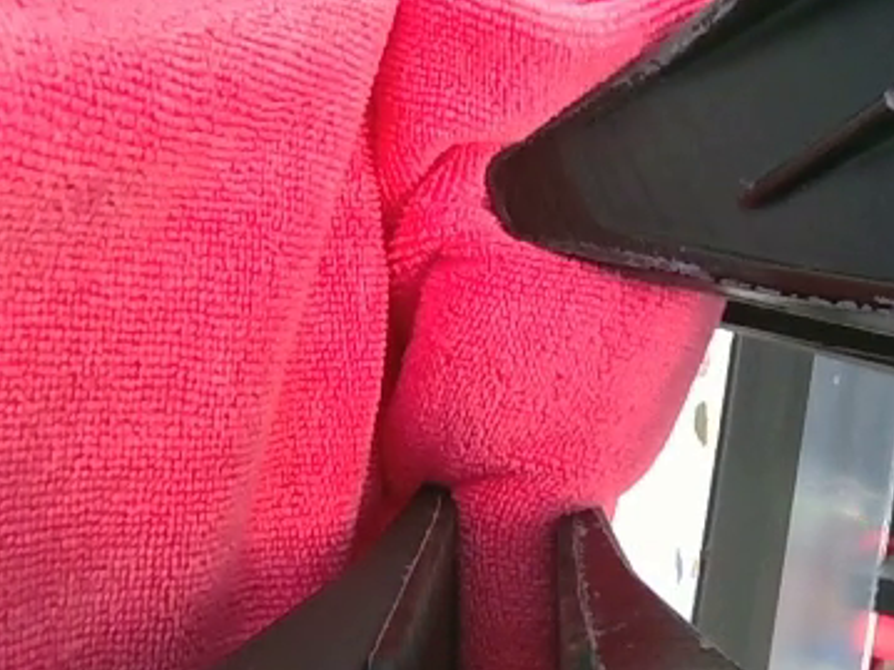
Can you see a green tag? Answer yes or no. No.
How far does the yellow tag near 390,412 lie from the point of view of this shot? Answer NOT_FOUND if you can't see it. NOT_FOUND
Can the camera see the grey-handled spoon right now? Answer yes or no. No.
